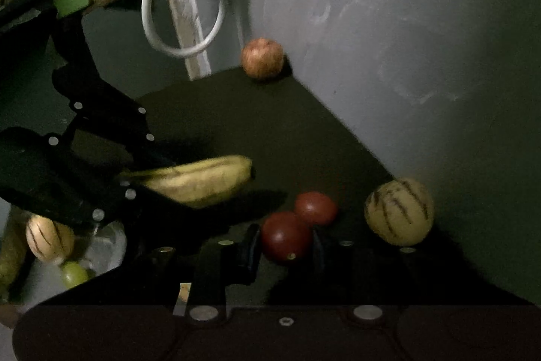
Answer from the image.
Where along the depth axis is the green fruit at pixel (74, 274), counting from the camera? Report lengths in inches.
6.9 inches
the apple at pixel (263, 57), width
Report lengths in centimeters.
6.5 centimeters
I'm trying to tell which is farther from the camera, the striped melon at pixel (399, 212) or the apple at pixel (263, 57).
The apple
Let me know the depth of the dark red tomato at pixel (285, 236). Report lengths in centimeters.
12.6 centimeters
